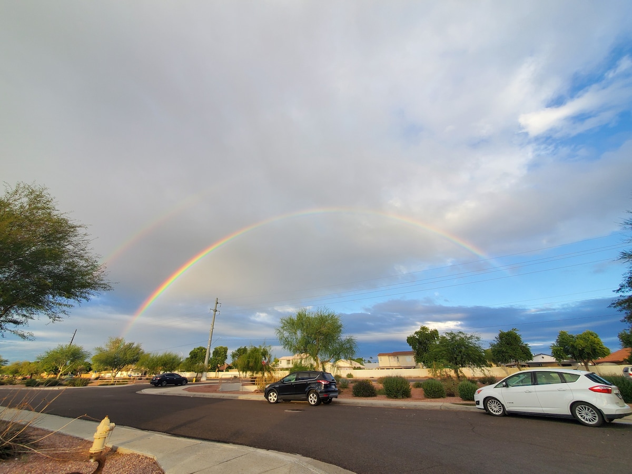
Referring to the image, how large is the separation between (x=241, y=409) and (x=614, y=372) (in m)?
44.0

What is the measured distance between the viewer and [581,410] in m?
8.91

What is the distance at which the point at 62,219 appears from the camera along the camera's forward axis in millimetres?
12125

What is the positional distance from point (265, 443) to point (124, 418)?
8369 mm

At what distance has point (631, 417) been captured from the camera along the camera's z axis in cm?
973

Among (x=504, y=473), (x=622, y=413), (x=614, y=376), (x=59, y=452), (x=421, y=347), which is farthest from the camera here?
(x=421, y=347)

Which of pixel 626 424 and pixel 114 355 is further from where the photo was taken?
pixel 114 355

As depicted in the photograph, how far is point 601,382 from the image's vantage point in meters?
8.85

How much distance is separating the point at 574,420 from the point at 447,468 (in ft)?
23.5

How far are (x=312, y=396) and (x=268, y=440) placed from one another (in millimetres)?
8630

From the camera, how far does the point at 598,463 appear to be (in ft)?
18.8

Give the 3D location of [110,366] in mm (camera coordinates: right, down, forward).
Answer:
(-33265, 21052, 49219)

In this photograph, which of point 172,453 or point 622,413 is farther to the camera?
point 622,413

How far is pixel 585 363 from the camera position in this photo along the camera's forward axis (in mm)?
48750

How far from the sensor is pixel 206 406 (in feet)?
53.2

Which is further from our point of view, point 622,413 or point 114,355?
point 114,355

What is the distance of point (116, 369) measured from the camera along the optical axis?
1991 inches

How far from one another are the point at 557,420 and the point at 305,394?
11080 mm

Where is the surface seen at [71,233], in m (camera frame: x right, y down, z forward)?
(-9.99, -0.16, 12.39)

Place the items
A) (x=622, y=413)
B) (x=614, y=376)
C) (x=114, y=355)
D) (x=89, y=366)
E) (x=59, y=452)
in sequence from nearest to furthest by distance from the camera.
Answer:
(x=59, y=452), (x=622, y=413), (x=614, y=376), (x=114, y=355), (x=89, y=366)

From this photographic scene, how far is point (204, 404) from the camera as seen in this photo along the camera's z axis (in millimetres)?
17297

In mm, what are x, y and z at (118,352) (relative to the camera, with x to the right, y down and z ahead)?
(-31862, 18675, 49031)

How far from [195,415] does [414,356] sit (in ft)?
252
